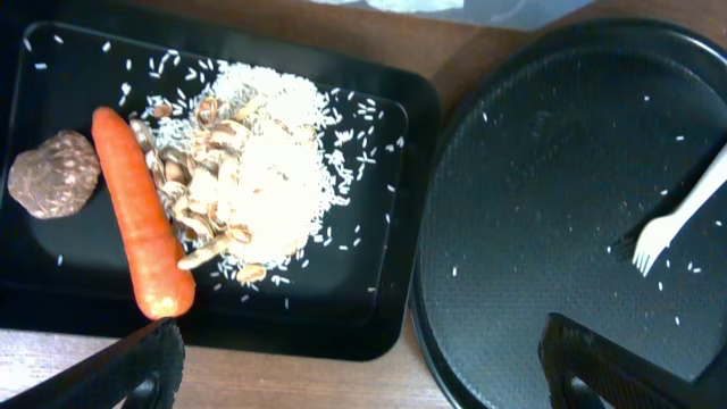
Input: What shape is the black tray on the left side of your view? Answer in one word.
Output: Rectangular
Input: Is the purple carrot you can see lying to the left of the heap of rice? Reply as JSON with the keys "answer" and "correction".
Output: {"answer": "yes, it lies to the left of the rice", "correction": "the carrot is orange, not purple"}
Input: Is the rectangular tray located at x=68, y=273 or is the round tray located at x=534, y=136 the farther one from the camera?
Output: the round tray
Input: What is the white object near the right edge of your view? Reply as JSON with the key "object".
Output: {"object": "fork"}
